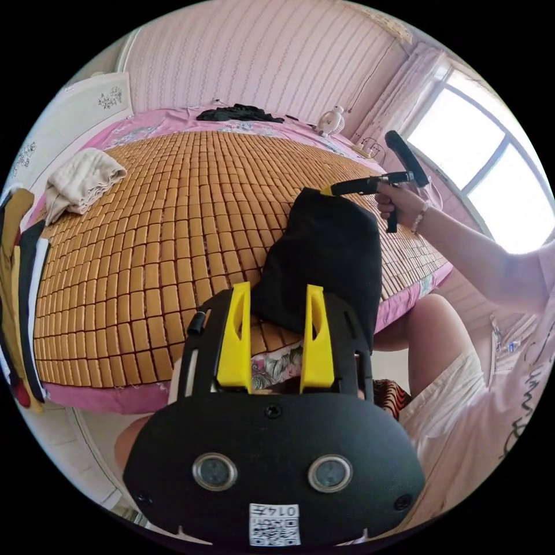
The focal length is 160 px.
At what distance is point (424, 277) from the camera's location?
468mm

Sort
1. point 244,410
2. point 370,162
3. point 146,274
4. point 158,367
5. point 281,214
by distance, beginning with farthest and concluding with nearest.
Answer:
point 370,162, point 281,214, point 146,274, point 158,367, point 244,410

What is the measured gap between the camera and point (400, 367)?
3.207ft

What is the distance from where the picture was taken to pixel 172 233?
24.1 cm

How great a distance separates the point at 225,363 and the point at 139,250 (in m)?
0.268

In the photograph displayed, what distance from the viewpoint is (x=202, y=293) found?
0.718 feet

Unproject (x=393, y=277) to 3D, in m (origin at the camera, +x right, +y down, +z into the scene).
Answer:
(0.314, -0.016, 0.381)

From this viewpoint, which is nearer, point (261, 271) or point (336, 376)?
point (336, 376)

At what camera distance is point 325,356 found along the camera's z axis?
0.070 m

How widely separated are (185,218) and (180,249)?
71 mm

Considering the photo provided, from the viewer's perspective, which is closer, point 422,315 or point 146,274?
point 146,274

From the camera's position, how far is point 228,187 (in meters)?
0.338

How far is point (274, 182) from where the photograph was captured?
410 millimetres

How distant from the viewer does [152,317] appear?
0.590 feet

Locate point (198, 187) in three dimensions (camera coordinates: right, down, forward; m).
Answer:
(-0.189, -0.224, 0.314)

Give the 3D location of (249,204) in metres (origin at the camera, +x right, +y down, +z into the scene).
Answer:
(-0.065, -0.173, 0.329)

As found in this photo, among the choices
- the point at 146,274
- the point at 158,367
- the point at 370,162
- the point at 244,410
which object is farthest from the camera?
the point at 370,162

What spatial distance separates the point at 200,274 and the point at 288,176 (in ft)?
1.371

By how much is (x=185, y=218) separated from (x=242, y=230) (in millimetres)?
114

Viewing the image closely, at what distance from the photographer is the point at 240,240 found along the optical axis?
0.277 m

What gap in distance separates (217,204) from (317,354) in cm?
33.5

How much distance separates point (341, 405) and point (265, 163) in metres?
0.605

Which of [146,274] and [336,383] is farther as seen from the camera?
[146,274]
